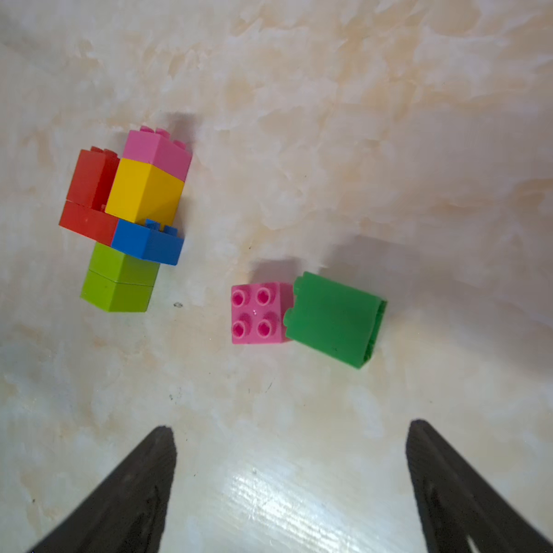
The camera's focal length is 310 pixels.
From the fingertips, how would one move along the gripper's axes to arrive at the green brick @ (333,318)? Use a full sentence. Relative to the jaws and in their own frame, the green brick @ (333,318) is 1.9 cm right, 0.3 cm up and 5.7 cm forward.
How far is the pink brick @ (259,314) laterally from where the fingertips are? Use a full sentence. The left/right displacement of the pink brick @ (259,314) relative to the tool tip is 1.9 cm left.
Report the depth value at the pink brick @ (259,314). Tell me briefly. The pink brick @ (259,314) sits 17.4 cm from the camera.
